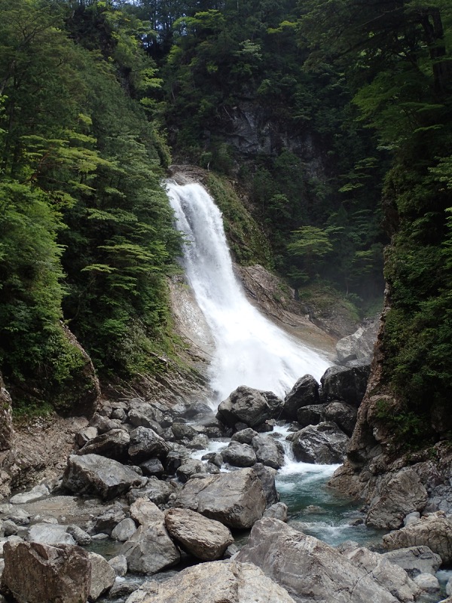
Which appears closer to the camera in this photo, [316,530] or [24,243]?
[316,530]

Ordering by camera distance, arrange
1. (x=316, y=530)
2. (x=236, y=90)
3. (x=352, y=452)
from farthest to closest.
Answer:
(x=236, y=90)
(x=352, y=452)
(x=316, y=530)

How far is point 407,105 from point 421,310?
18.3 ft

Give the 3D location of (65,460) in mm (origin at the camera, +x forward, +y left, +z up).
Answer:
(11930, 3891, -3855)

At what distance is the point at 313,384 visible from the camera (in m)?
17.0

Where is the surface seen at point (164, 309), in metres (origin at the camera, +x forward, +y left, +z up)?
(21.72, 2.72, -0.35)

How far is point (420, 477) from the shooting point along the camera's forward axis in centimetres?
899

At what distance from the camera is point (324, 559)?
5.55 m

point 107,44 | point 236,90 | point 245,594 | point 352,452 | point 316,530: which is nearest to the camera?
point 245,594

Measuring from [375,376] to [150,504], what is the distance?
6167 mm

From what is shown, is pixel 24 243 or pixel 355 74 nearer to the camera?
pixel 24 243

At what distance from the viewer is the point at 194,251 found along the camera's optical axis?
93.2 feet

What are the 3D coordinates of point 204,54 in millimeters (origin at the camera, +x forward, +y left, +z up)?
(39656, 1735, 19935)

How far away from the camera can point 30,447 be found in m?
11.4

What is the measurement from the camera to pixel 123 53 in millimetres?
33125

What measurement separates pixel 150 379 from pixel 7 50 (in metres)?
11.6

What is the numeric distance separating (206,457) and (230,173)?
28.4m

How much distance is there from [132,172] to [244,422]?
10.8 metres

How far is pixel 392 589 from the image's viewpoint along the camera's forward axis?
5719 millimetres

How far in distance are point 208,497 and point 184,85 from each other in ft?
124

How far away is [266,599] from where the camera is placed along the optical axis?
4.33 m

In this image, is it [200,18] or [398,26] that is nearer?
[398,26]

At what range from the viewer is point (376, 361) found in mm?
12188
